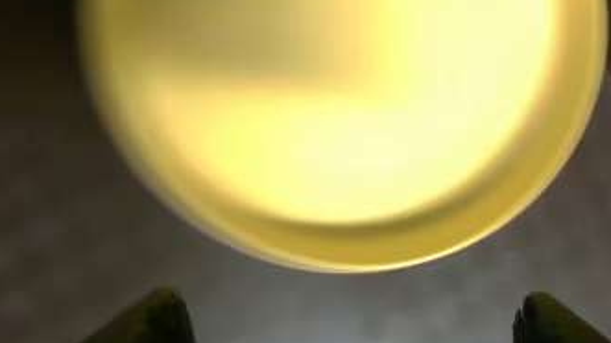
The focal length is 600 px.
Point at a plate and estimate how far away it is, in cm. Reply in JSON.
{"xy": [342, 15], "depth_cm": 23.1}
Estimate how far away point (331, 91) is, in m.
0.228
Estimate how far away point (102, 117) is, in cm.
21.5
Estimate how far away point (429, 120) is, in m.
0.236
